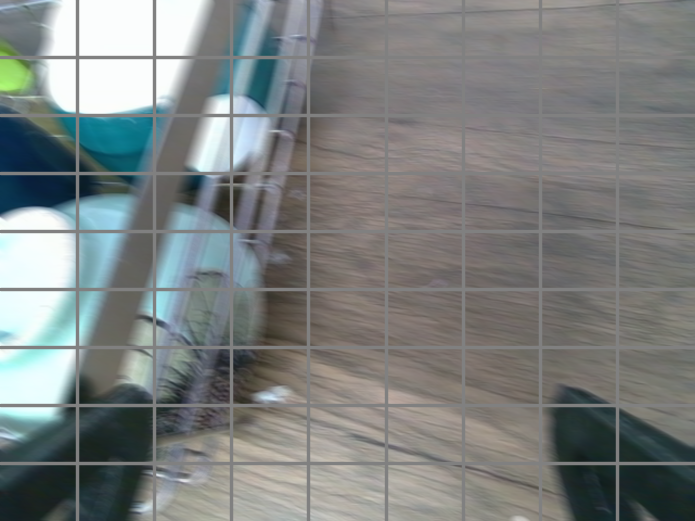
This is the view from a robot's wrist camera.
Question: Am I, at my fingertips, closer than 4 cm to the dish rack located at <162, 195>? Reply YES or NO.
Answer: NO

